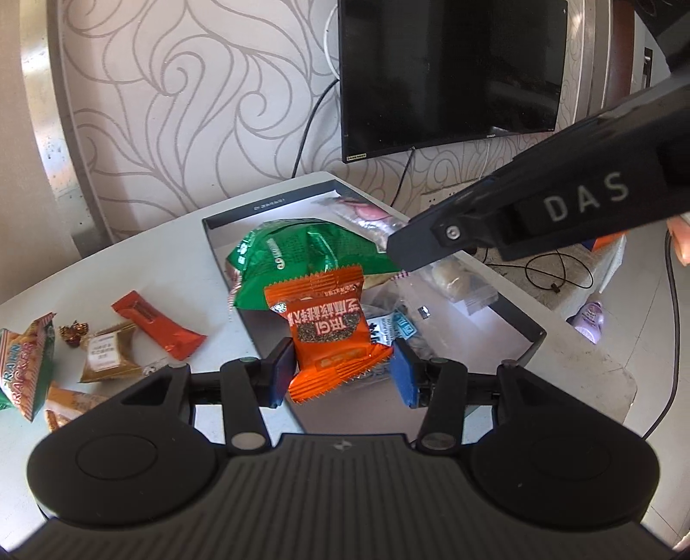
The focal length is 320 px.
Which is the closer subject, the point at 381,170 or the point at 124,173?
the point at 124,173

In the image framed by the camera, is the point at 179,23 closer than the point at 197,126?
Yes

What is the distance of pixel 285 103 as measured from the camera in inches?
20.66

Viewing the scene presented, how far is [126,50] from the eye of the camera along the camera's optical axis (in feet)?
1.05

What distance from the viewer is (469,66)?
23.00 inches

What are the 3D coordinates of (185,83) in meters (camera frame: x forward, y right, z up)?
(0.410, -0.257, 0.302)

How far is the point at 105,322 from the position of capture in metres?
0.26

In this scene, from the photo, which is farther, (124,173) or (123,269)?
(124,173)

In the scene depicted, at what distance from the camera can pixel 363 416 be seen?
0.20 m

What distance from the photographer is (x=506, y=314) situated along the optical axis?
0.729 feet

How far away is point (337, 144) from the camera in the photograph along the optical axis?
632 mm

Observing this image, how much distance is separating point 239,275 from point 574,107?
1673 millimetres

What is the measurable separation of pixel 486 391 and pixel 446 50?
2.246 feet

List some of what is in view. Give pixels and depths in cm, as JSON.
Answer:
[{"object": "dark-rimmed box", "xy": [224, 216], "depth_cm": 33.7}, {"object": "white desk", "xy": [142, 259], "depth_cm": 34.4}, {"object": "orange snack packet", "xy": [332, 340], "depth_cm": 14.4}]

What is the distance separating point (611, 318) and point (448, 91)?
1.53 m

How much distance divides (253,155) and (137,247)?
28.0cm

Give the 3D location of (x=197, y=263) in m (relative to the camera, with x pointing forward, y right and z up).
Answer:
(0.333, -0.163, 0.008)

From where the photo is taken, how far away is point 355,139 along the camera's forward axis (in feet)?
1.81
